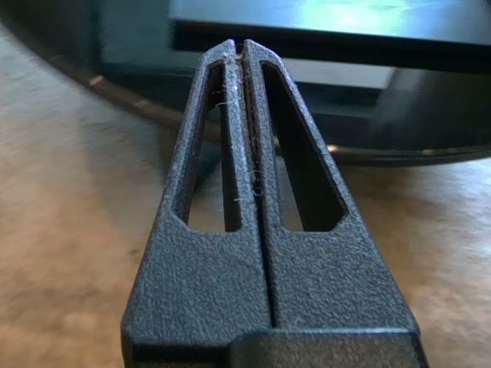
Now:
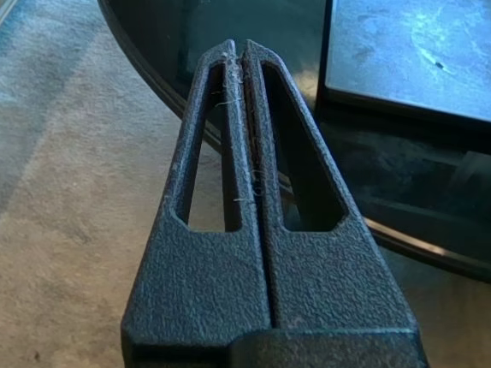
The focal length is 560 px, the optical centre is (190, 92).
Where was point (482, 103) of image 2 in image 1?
[318, 17]
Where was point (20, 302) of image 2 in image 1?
out of view
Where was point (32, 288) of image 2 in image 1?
out of view
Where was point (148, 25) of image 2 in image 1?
out of view
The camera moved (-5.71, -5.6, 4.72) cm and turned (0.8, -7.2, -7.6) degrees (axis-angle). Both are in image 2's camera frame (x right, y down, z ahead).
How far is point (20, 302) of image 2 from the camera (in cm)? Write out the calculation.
Same point in image 1: out of view, so can't triangulate
Depth ≈ 79.8 cm
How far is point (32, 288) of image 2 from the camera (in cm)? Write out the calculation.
Same point in image 1: out of view, so can't triangulate
Depth ≈ 81.1 cm
